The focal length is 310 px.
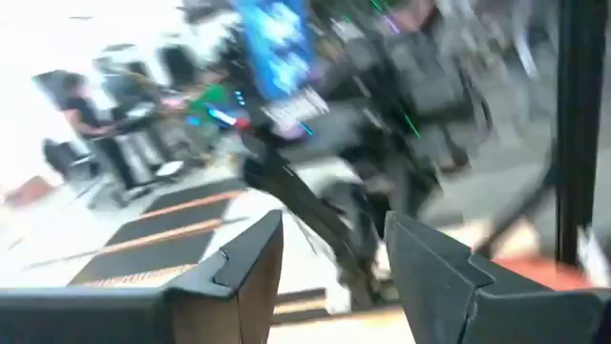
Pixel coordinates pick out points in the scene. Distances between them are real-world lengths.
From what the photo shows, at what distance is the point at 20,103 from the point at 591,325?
5453 millimetres

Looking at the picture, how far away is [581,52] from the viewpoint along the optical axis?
35.3cm

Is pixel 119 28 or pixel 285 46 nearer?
pixel 285 46

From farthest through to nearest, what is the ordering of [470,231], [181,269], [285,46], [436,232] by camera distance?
[181,269]
[285,46]
[470,231]
[436,232]

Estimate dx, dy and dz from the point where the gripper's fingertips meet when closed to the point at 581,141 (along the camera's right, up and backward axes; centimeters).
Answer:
(35.1, 6.3, -29.3)

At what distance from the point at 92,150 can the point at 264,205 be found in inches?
125.01

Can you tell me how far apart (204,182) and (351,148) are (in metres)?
3.65

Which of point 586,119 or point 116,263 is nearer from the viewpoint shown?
point 586,119

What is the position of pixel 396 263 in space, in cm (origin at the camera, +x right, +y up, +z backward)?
(2.9, -2.9, -10.0)

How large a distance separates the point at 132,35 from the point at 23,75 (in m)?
1.46

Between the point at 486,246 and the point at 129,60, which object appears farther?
the point at 129,60

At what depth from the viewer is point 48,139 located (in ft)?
13.69

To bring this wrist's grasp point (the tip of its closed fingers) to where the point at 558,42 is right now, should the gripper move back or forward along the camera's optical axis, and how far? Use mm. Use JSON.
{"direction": "forward", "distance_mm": 249}

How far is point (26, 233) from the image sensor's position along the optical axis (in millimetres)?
4162

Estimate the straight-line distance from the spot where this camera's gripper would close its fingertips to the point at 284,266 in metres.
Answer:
0.72

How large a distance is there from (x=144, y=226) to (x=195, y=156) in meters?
1.39

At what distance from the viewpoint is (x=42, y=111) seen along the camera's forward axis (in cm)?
402.2

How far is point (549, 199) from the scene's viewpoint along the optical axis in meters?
0.48

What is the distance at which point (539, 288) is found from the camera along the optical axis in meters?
0.06

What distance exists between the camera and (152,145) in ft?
14.31

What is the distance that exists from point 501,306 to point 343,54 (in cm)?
35.3

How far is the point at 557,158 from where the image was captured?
1.396 ft

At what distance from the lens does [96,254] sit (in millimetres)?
3197

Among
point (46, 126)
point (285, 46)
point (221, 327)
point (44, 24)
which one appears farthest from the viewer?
point (46, 126)

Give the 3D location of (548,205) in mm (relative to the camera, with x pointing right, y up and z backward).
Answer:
(384, -49, -488)

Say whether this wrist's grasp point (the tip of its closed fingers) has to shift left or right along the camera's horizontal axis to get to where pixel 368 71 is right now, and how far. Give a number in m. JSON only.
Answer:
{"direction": "right", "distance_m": 0.060}

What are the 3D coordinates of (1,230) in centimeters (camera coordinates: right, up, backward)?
(-409.9, -74.4, -409.7)
